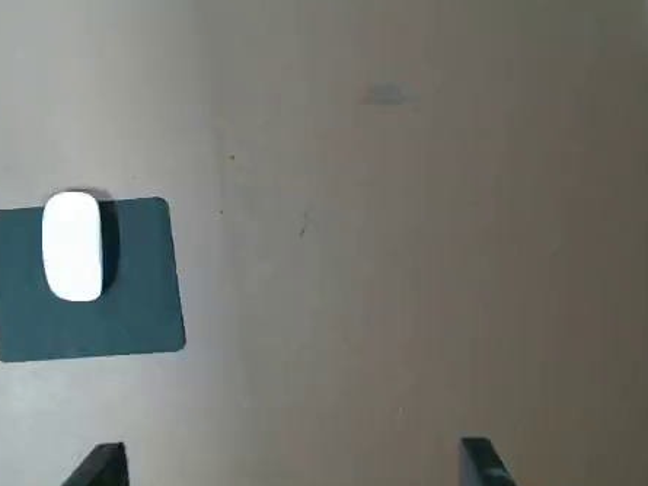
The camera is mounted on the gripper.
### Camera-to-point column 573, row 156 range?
about 55.7 centimeters

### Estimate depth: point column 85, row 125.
about 57.5 centimeters

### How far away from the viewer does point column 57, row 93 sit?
about 57.2 centimeters

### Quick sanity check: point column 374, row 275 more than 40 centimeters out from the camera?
yes

